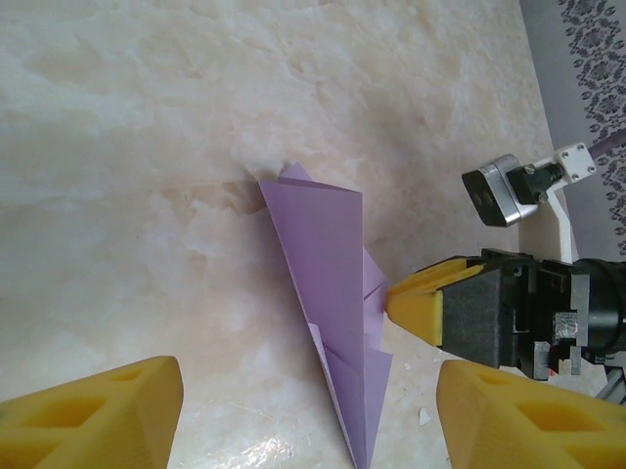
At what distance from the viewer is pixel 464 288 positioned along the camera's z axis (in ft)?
0.71

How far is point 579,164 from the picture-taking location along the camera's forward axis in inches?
8.52

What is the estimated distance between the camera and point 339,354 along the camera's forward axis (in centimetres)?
22.6

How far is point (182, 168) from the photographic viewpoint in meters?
0.21

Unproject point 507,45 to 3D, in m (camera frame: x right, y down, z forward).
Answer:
(0.304, -0.292, 0.577)

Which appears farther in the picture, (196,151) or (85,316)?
(196,151)

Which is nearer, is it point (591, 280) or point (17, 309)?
point (17, 309)

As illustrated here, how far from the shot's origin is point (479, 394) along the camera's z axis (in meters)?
0.07

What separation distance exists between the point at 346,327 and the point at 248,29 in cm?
20.5

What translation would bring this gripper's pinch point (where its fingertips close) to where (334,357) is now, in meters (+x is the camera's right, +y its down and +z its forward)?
(0.016, 0.037, 0.136)

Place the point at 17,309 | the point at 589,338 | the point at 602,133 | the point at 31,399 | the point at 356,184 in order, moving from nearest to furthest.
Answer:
the point at 31,399
the point at 17,309
the point at 589,338
the point at 356,184
the point at 602,133

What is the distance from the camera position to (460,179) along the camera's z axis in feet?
1.32

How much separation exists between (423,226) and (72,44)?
0.929 ft

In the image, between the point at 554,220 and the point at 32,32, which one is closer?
the point at 32,32

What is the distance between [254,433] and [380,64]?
1.031ft

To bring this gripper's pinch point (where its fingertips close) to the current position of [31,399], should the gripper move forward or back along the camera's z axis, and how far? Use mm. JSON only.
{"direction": "back", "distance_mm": 23}

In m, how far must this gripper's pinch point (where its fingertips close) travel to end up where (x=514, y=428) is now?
0.05

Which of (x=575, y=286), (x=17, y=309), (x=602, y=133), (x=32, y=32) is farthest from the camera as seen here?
(x=602, y=133)

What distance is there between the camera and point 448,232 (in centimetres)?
37.0

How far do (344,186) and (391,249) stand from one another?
6.6 cm

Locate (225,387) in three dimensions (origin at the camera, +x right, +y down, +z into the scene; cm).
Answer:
(-4.3, 7.9, 20.2)

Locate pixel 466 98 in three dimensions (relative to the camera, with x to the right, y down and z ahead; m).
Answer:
(0.188, -0.165, 0.451)

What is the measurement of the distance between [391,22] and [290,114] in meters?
0.19

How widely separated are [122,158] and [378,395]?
21.2 centimetres

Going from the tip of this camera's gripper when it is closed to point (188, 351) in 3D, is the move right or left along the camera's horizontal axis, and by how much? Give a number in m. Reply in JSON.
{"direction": "left", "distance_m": 0.060}

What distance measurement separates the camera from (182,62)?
22.1 centimetres

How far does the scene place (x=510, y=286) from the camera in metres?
0.22
